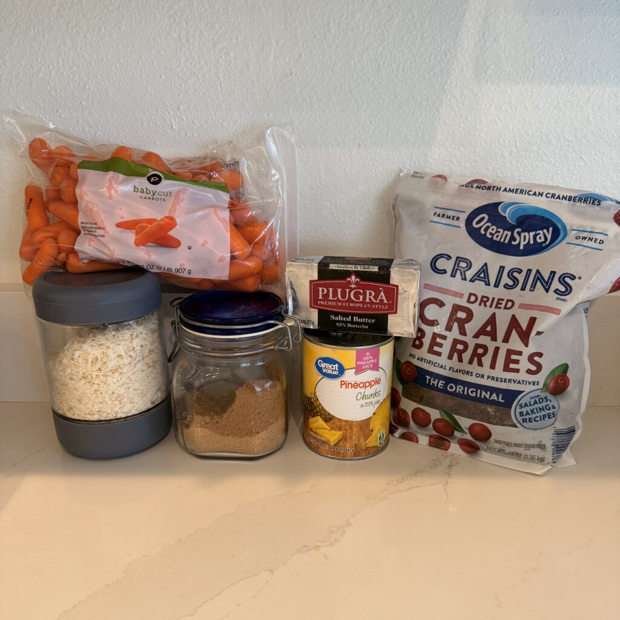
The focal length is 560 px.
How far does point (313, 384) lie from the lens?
0.75 m

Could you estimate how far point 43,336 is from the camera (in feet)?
2.47

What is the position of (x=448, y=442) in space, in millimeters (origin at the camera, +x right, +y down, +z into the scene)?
(195, 186, 792)

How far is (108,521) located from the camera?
0.66m

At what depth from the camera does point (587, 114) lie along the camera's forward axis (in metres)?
0.78

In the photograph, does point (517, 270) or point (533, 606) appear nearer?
point (533, 606)

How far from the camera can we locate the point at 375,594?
562 millimetres

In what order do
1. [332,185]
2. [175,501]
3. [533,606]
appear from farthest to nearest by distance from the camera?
[332,185], [175,501], [533,606]

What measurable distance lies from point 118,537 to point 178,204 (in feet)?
1.32

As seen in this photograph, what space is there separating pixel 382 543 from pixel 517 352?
0.98 ft

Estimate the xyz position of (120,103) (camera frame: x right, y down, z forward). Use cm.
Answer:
(-26, -28, 78)

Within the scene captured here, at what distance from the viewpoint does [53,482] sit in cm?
73

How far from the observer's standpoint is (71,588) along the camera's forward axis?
570 millimetres

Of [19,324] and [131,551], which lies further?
[19,324]

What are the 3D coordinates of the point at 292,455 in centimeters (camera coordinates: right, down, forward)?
(-2, 20, 78)

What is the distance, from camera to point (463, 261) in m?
0.75

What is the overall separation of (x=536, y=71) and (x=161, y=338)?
2.06 feet

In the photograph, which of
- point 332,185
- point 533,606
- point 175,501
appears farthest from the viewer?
point 332,185

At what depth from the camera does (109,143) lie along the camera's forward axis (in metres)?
0.79

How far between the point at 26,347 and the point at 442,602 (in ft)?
2.26

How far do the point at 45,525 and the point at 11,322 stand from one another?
13.4 inches

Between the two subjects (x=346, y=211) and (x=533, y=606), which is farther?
(x=346, y=211)

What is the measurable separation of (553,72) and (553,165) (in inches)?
4.9
